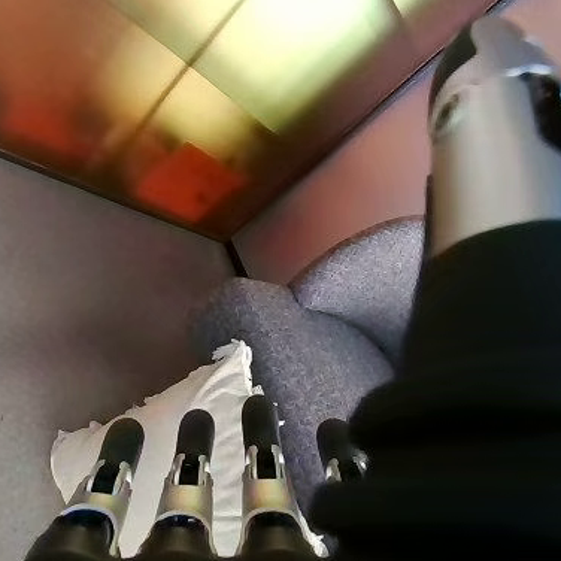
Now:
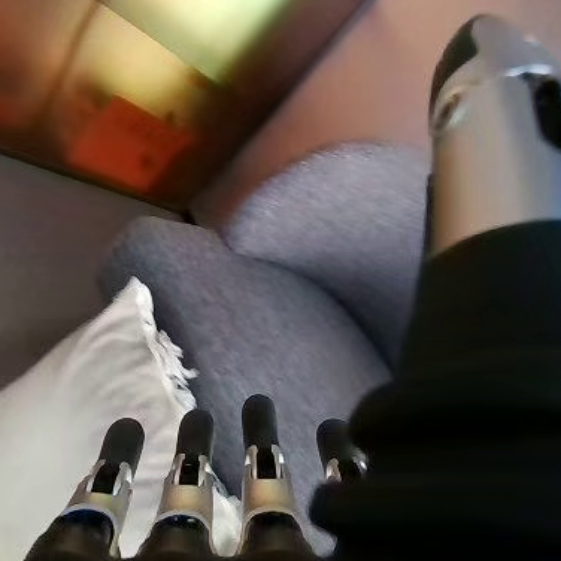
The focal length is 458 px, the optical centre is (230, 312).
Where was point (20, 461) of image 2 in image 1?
[141, 490]
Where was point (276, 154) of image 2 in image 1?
[321, 199]
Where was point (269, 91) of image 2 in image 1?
[320, 142]
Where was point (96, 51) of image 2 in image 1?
[176, 104]
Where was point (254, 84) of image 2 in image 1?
[308, 136]
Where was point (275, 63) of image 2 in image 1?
[330, 119]
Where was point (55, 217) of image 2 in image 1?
[125, 249]
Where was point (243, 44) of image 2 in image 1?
[305, 103]
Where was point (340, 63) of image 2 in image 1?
[390, 125]
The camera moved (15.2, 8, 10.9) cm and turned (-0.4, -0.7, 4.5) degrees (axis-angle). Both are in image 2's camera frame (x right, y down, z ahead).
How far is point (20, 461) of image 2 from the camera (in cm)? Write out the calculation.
In image 1: (141, 490)
Lens distortion: small
Corrected for the turn = (141, 490) rotated by (0.4, 0.7, -4.5) degrees = (161, 492)
Disparity in x = 161 − 20 = 141 px
Pixels from centre = 161 − 230 = -69 px
Depth = (focal length × move right − pixels from centre × move ahead) ÷ disparity = (458 × 15.2 − (-69) × 10.9) ÷ 141 = (6961.6 − (-752.1)) ÷ 141 = 7713.7 ÷ 141 = 54.7 cm
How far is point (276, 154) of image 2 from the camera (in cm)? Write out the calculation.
In image 1: (321, 199)
Lens distortion: small
Corrected for the turn = (321, 199) rotated by (0.4, 0.7, -4.5) degrees = (318, 188)
Disparity in x = 318 − 276 = 42 px
Pixels from centre = 318 − 230 = 88 px
Depth = (focal length × move right − pixels from centre × move ahead) ÷ disparity = (458 × 15.2 − 88 × 10.9) ÷ 42 = (6961.6 − 959.2) ÷ 42 = 6002.4 ÷ 42 = 142.9 cm
